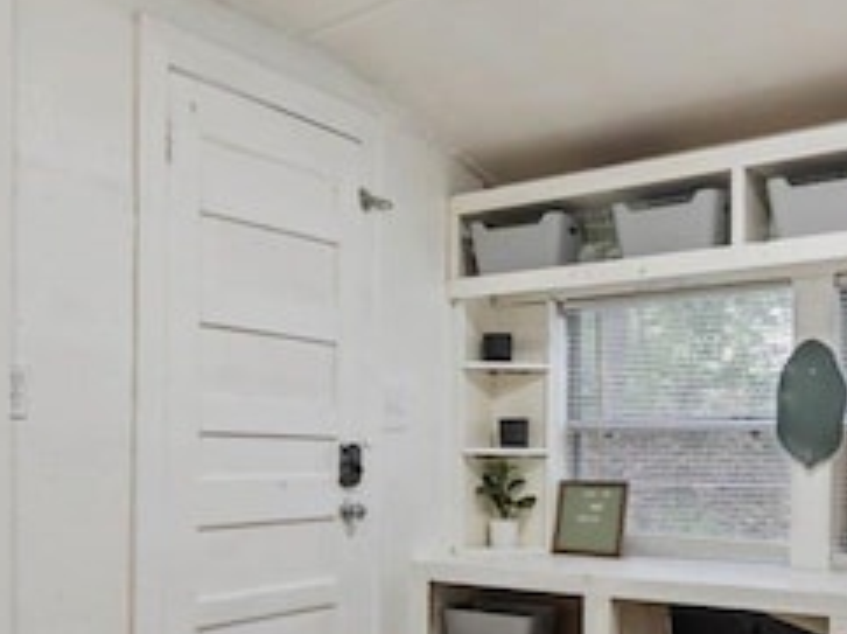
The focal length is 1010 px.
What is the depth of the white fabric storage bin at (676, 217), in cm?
331.8
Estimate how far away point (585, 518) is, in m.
3.645
